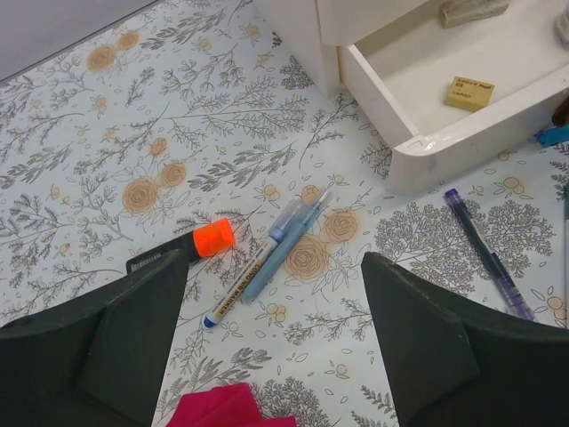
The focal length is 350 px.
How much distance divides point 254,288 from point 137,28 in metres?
0.357

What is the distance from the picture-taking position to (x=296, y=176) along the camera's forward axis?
0.323m

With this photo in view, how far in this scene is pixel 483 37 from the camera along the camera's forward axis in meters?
0.313

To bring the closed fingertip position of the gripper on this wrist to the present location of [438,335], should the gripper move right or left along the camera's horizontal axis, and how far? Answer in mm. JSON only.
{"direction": "right", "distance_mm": 39}

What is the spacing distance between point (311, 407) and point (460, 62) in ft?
1.053

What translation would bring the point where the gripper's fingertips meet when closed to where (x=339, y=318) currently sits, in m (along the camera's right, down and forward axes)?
(0.051, 0.064, 0.130)

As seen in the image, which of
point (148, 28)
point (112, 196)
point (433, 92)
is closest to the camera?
point (433, 92)

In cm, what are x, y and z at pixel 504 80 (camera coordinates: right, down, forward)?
(19.8, -11.9, 30.1)

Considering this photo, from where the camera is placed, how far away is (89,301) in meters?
0.090

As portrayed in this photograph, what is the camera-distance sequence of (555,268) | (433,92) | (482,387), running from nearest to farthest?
(482,387)
(555,268)
(433,92)

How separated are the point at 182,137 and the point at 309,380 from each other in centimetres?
26.2

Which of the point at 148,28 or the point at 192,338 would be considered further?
the point at 148,28

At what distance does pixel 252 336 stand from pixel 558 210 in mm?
263

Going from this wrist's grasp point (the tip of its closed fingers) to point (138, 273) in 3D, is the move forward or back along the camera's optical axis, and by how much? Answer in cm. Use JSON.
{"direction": "back", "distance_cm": 3.7}

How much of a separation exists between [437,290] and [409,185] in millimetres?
190

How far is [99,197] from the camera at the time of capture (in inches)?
14.39

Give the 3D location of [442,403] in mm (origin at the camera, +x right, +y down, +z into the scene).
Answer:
(38, 43, 79)

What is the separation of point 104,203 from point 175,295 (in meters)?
0.271

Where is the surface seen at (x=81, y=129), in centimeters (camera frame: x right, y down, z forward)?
(-22.6, -10.1, 39.9)

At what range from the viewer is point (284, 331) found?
28.6 centimetres

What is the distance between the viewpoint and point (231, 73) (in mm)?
375

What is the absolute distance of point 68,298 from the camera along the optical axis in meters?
0.339

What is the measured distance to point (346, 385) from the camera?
265 millimetres

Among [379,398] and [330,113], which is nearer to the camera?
[379,398]

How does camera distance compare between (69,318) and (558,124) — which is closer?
(69,318)

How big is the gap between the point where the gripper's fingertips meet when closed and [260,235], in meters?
0.166

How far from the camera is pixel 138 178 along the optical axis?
362 millimetres
